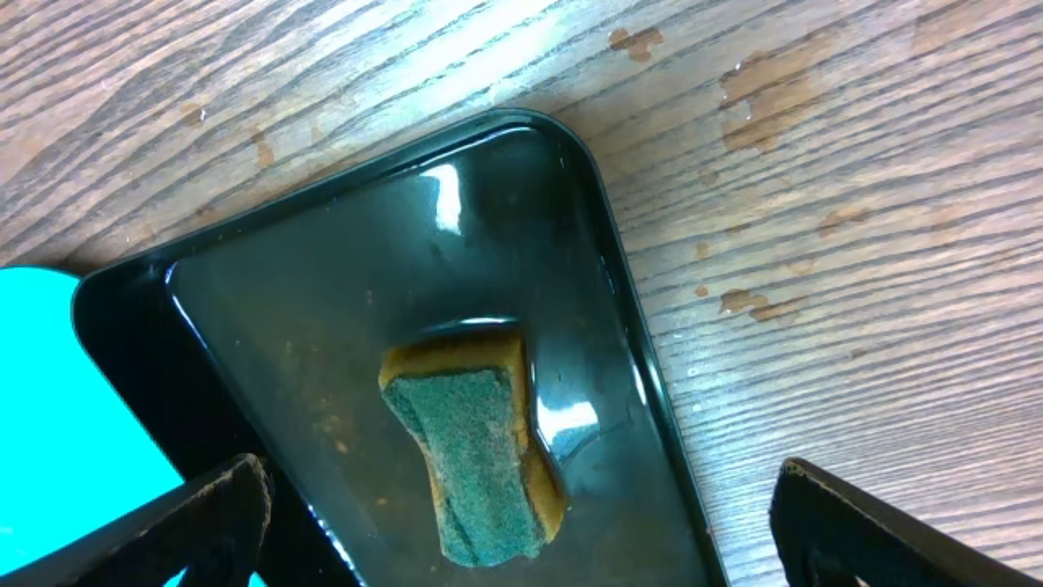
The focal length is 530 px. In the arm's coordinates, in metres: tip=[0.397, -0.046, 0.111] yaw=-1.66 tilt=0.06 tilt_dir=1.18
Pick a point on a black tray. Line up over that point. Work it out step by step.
Black tray: pixel (240, 325)
Spot straight below the gripper: (537, 262)
Gap right in the picture ≈ -0.124 m
Gap up in the picture ≈ -0.031 m
Picture right, in the arm's axes = (cos(yaw), sin(yaw)) = (cos(-1.66), sin(-1.66)) = (-0.089, -0.996)
Picture up, in the arm's axes = (-sin(yaw), cos(yaw)) = (0.996, -0.089)
Move = gap right · picture right + gap up · picture up = -0.124 · (-0.089, -0.996) + (-0.031) · (0.996, -0.089) = (-0.020, 0.126) m
Goal = tip + move = (0.397, -0.046) + (-0.020, 0.126) = (0.377, 0.080) m
Length of the move = √((-0.020)² + 0.126²) = 0.128 m
Lined up to begin with (within 0.02 m)? 0.128 ≥ 0.02, so no
